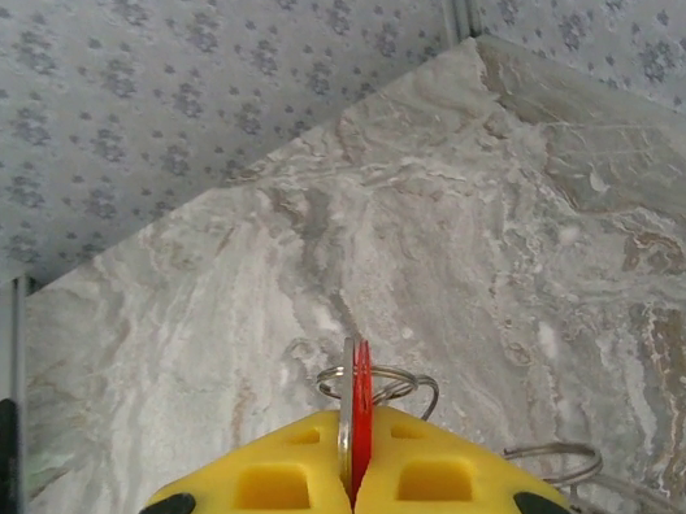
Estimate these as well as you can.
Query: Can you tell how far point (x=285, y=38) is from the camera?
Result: Depth: 66.6 cm.
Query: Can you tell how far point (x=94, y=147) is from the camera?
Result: Depth: 63.4 cm.
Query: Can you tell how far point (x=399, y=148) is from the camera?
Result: Depth: 61.0 cm.
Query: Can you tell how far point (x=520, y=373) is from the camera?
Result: Depth: 38.9 cm.
